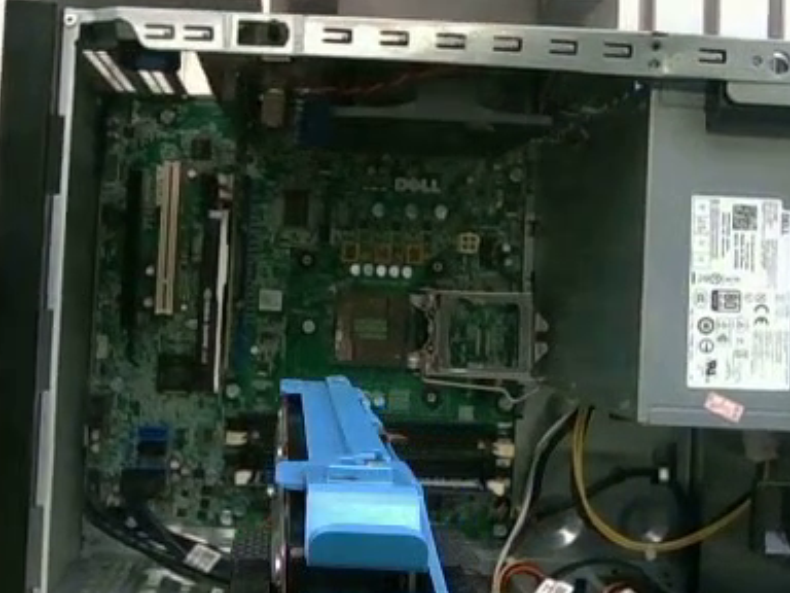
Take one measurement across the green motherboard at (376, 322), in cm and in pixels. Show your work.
Real size ≈ 24.5 cm
Edges: (97, 304), (533, 333)
Size in the image = √((533 − 97)² + (333 − 304)²) = 437 px
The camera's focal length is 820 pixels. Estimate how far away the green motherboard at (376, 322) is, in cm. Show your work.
Distance = focal length × real size ÷ size in the image = 820 × 24.5 ÷ 437 = 46.0 cm
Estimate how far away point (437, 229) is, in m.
0.468
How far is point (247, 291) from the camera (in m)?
0.465
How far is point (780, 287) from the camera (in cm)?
32.8
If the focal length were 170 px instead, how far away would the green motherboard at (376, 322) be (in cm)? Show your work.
Distance = focal length × real size ÷ size in the image = 170 × 24.5 ÷ 437 = 9.5 cm
